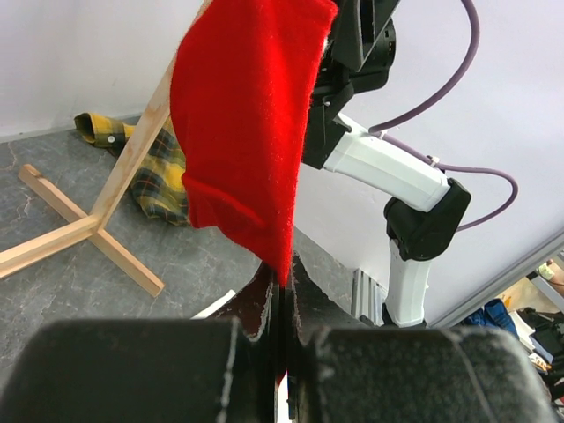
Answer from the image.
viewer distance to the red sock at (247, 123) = 0.11 meters
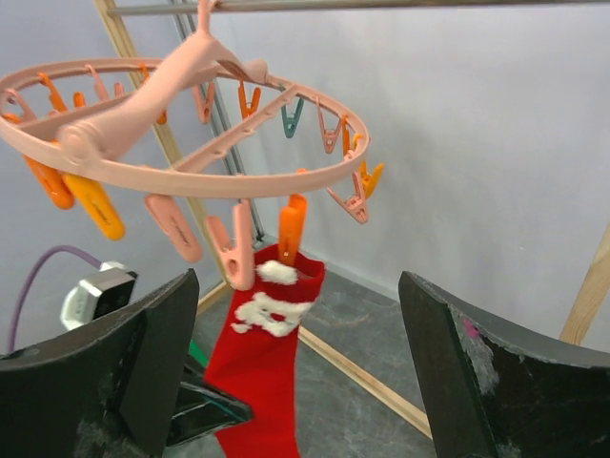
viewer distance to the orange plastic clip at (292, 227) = 0.28 meters
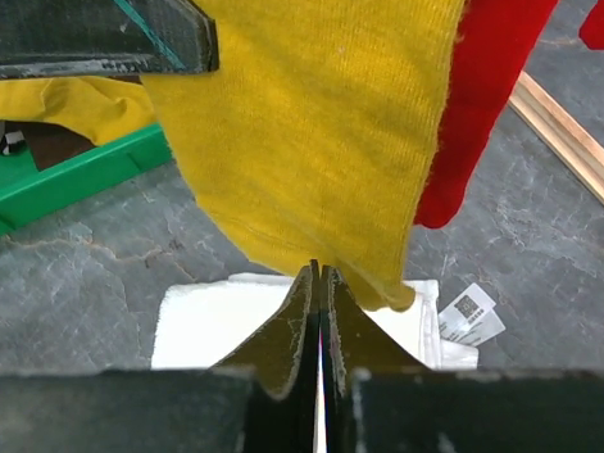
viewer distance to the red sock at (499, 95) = 0.10 meters
